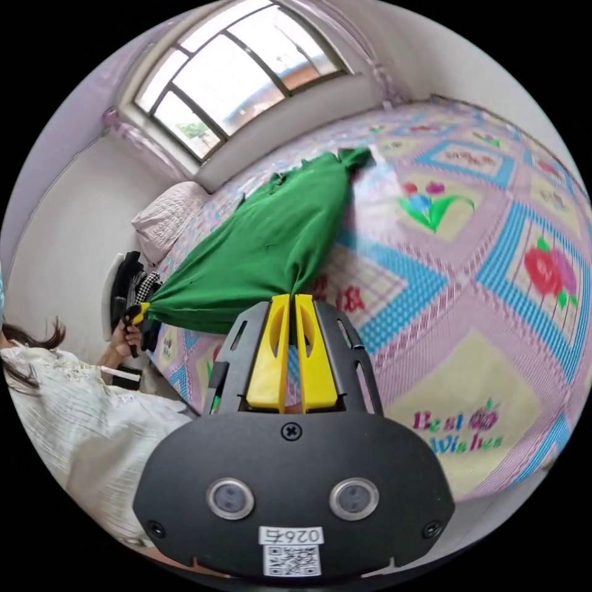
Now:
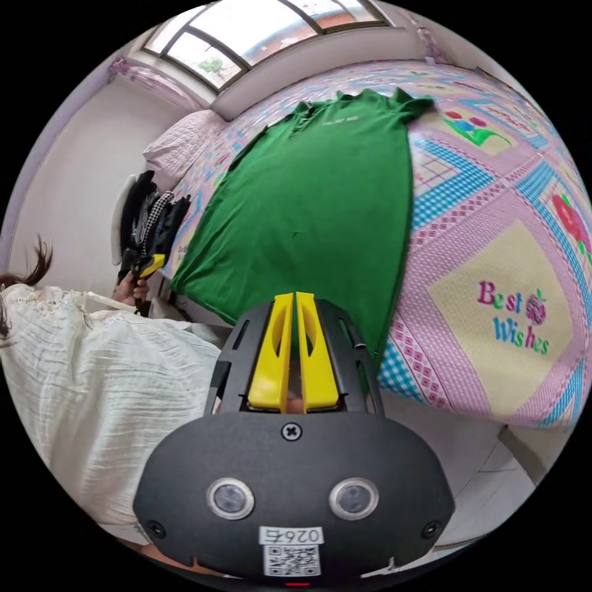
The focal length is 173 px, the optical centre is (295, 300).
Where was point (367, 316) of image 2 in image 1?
hidden
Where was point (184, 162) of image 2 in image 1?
[171, 235]
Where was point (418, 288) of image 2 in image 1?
hidden
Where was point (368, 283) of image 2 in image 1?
hidden
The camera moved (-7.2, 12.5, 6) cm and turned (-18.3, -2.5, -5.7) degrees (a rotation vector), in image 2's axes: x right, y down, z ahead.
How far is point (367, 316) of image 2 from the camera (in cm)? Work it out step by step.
In image 1: hidden, so can't triangulate
Depth ≈ 20.3 cm
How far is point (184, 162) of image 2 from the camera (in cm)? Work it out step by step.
In image 1: (171, 235)
Lens distortion: too large to triangulate
Depth ≈ 132.1 cm
